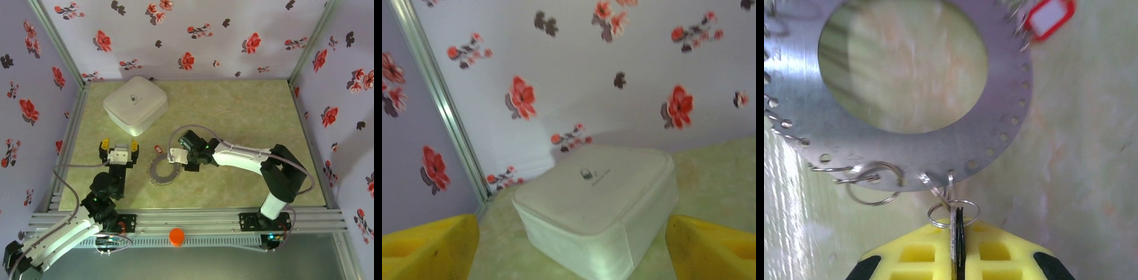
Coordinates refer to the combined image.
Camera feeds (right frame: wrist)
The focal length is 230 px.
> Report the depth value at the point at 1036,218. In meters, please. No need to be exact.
0.16 m
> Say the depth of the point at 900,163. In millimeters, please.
130 mm
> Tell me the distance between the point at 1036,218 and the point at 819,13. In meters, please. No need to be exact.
0.18 m
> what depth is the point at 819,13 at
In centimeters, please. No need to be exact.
12 cm
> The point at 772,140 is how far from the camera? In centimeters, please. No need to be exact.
12 cm
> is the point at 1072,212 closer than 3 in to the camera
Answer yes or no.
no
